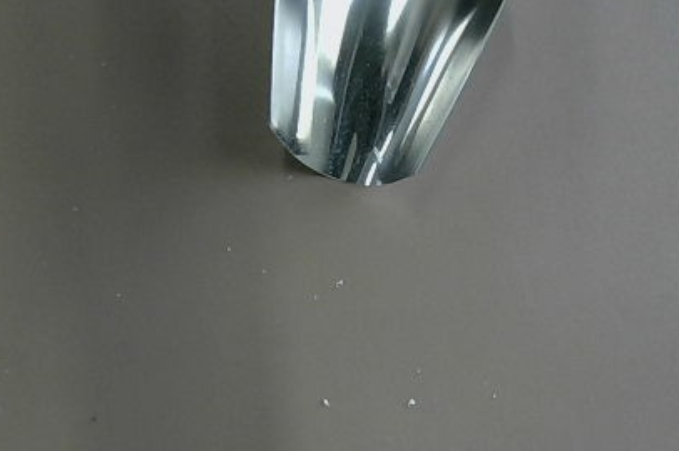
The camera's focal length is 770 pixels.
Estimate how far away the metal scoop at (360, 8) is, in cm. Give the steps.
Actual span ≈ 9.3 cm
Opposite edges: (275, 4), (499, 16)
Apparent span = √((499 − 275)² + (16 − 4)²) = 224 px
Depth = focal length × actual span ÷ apparent span = 770 × 9.3 ÷ 224 = 32.0 cm
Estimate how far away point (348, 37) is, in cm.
33.2
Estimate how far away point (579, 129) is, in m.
0.357
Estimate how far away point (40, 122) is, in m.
0.352
